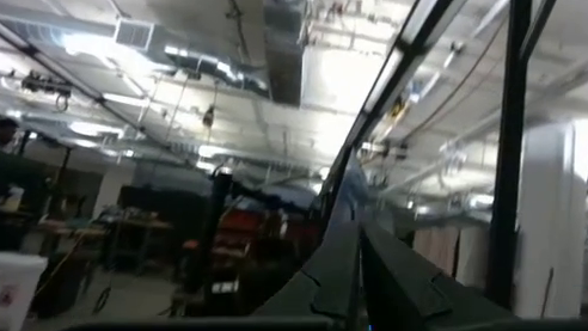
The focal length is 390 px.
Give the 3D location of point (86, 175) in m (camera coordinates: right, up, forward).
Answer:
(-2.614, -0.123, 5.094)

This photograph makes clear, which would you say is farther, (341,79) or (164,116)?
(164,116)

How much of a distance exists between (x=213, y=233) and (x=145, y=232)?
4.17 metres

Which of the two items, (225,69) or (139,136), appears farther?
(139,136)

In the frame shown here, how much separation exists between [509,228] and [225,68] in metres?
3.63

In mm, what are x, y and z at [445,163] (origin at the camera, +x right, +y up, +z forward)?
(1912, 30, 4753)

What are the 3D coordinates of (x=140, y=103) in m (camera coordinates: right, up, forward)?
(-1.858, 0.755, 4.868)

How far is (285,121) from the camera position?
4.70m

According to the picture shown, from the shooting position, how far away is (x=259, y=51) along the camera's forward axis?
361.1 centimetres

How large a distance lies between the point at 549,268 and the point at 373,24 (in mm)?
2800

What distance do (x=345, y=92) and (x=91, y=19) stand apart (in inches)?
94.07

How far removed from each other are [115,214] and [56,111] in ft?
4.94

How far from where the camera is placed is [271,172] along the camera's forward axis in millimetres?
5183

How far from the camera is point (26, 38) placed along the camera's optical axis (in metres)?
3.47

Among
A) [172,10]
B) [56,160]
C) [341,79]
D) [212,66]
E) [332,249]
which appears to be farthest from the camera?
[56,160]

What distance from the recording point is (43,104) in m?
5.12

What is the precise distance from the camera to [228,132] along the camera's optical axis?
522.6 cm

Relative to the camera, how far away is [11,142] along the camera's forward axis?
4.95 m

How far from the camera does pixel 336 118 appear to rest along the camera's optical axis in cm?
437.1

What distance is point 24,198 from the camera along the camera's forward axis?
3.93 m

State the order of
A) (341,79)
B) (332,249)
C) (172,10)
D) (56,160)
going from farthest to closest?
(56,160), (341,79), (172,10), (332,249)

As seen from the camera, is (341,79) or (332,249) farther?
(341,79)

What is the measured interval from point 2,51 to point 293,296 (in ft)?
17.61
